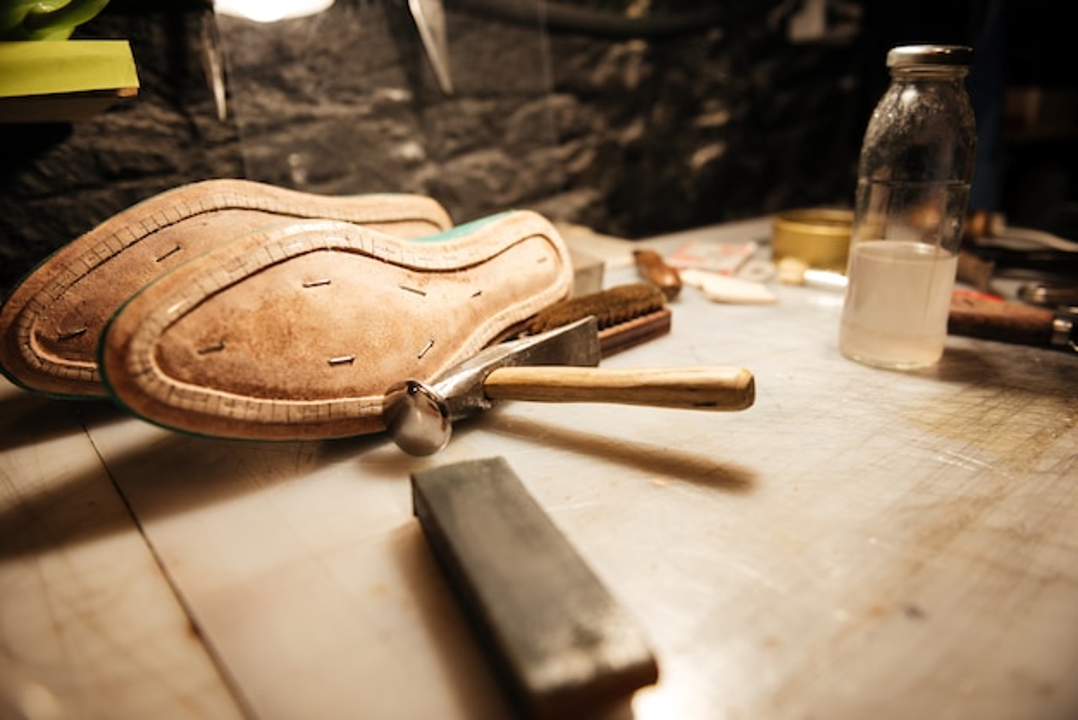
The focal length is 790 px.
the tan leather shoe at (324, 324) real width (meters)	0.109
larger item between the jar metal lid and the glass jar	glass jar
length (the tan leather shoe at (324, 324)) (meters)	0.240
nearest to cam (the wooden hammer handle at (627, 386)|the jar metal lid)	wooden hammer handle
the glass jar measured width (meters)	0.071
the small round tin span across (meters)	0.073
